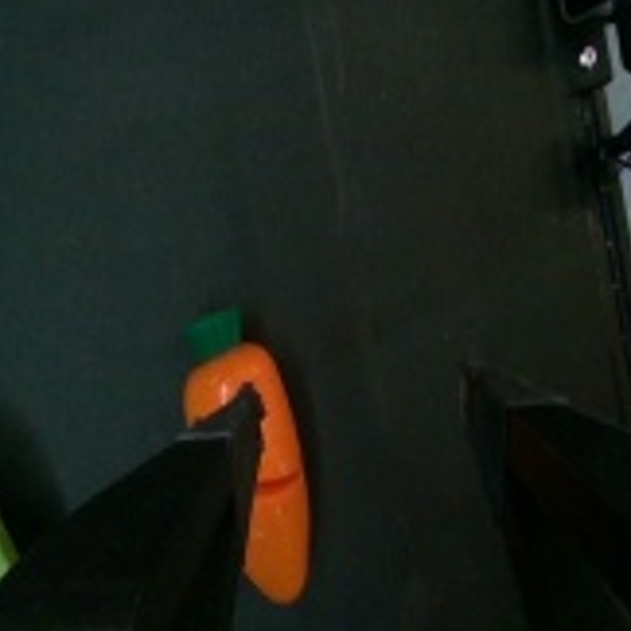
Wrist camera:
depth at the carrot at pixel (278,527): 20.8 cm
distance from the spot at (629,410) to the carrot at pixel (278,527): 15.2 cm
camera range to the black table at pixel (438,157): 22.8 cm
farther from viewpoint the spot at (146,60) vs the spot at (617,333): the spot at (617,333)
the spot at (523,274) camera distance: 23.6 cm
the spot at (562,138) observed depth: 23.6 cm
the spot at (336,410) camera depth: 22.8 cm
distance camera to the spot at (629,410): 24.9 cm
